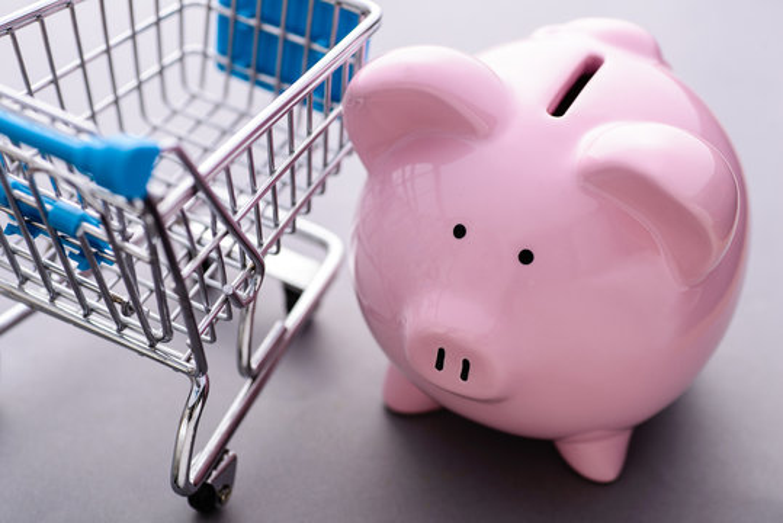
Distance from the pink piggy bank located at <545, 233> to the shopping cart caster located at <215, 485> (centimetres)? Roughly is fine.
15 cm.
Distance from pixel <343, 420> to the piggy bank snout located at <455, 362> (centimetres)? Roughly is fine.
11 cm.
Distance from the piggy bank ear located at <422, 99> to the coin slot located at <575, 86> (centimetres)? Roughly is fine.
6 cm.
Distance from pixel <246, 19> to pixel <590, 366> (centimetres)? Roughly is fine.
19 cm.
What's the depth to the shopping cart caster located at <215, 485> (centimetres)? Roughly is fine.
39 cm.
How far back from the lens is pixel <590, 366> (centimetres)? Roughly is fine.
34 cm.
